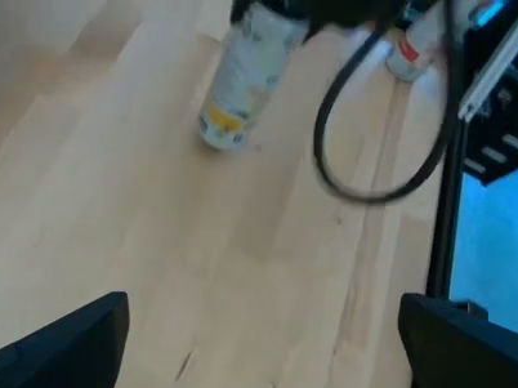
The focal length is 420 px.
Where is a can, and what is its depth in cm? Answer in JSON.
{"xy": [267, 34], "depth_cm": 32.6}
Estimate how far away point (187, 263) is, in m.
0.405
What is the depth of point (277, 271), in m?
0.429
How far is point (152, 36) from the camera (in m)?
0.483
